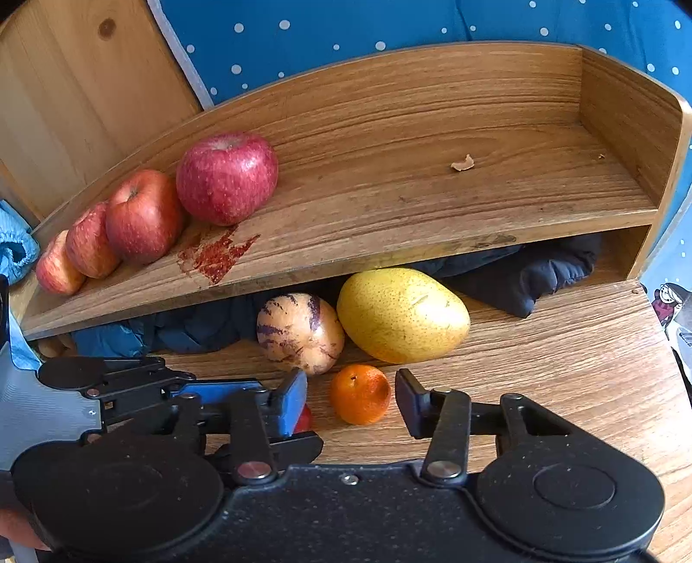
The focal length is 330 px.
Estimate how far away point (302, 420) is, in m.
0.174
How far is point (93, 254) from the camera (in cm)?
20.1
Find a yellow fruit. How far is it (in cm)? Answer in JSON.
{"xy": [397, 313], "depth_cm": 15.8}
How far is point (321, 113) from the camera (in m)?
0.194
